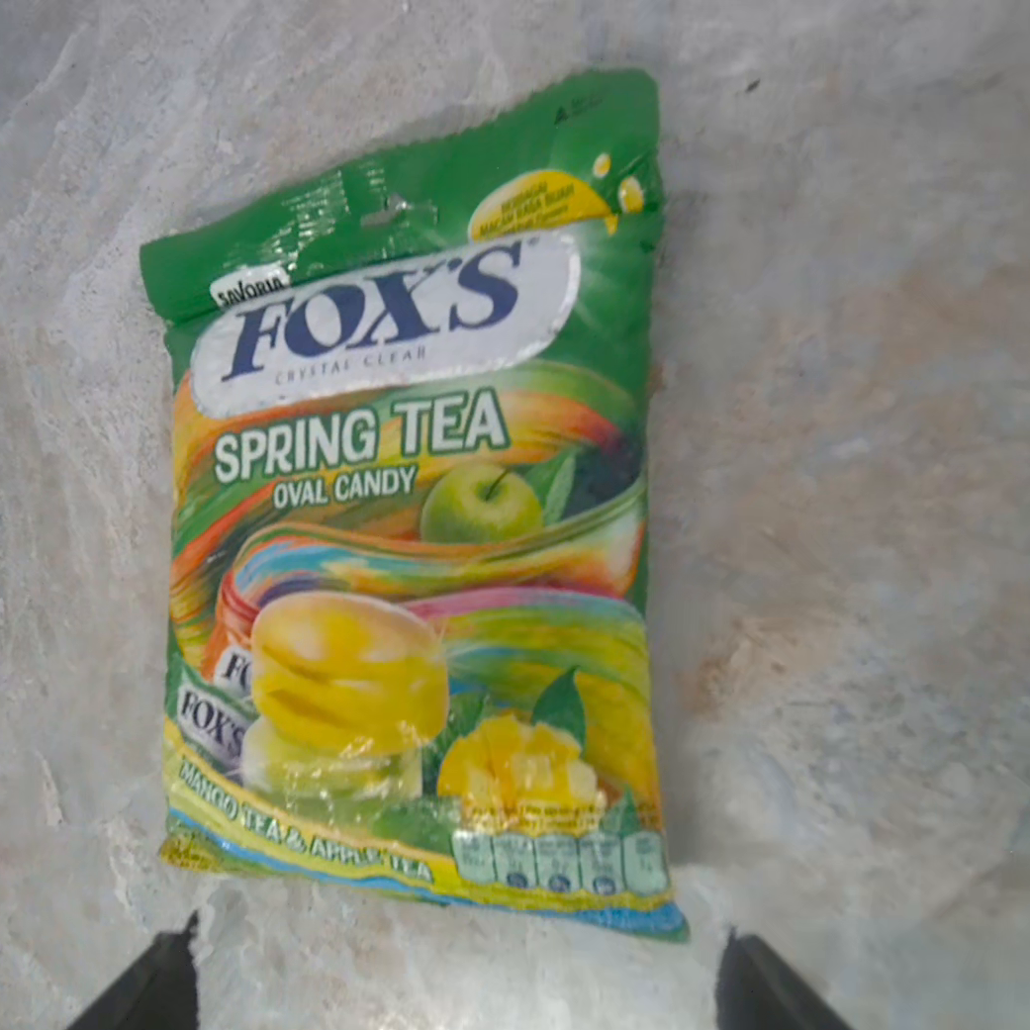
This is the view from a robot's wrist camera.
Input: longest dimension the bag at pixel (414, 739)
Output: 15.8 cm.
